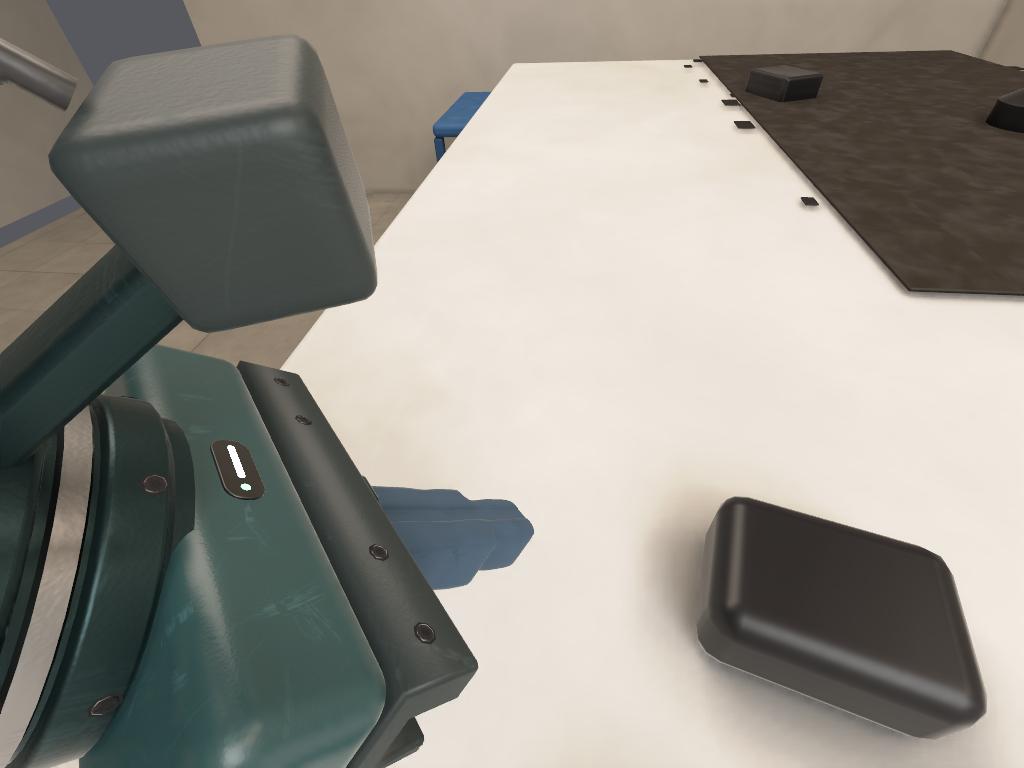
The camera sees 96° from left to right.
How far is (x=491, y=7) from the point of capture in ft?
6.814

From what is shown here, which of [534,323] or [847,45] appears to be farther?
[847,45]

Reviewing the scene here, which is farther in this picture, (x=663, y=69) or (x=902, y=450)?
(x=663, y=69)

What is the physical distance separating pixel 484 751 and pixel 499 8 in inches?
103.67

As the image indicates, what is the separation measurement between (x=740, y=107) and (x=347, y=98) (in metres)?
2.131

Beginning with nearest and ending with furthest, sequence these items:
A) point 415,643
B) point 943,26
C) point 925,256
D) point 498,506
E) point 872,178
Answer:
point 415,643 → point 498,506 → point 925,256 → point 872,178 → point 943,26

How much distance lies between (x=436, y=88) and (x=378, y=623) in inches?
107.95

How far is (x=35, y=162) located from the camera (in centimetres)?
272.8

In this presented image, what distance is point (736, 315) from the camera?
46.5 cm

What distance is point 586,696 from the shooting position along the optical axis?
23.3 centimetres

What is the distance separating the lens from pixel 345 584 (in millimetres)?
89

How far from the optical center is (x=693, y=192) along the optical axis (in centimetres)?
70.0

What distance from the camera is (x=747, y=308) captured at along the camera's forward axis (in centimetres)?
47.4

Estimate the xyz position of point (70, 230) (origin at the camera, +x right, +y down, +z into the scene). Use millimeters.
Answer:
(-2418, -841, 2522)

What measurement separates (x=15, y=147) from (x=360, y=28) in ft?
7.153

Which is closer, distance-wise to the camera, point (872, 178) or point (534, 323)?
point (534, 323)

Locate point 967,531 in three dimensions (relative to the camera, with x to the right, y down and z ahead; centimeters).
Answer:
(28.6, 9.3, 28.9)

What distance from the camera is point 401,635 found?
0.279 ft

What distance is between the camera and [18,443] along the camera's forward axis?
0.193 ft

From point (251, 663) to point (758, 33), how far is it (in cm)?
273.5

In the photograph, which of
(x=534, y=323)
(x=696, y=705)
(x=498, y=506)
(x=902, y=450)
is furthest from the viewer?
(x=534, y=323)

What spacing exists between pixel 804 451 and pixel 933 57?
1.732 metres

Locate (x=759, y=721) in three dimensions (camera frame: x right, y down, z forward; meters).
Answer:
(0.120, 0.163, 0.223)
